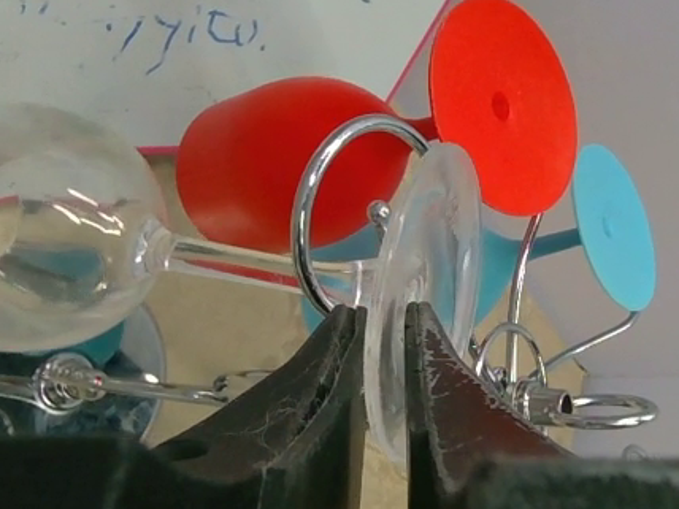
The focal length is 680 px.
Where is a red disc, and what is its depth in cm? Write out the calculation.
Location: (503, 105)
Edges: (454, 7), (552, 203)
Apparent size = √((552 − 454)² + (203 − 7)²) = 219 px
Actual size ≈ 7.1 cm
Distance from the camera = focal length × actual size ÷ apparent size = 680 × 7.1 ÷ 219 = 22.0 cm
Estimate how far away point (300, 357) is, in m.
0.108
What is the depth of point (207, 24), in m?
0.418
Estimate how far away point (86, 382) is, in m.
0.397
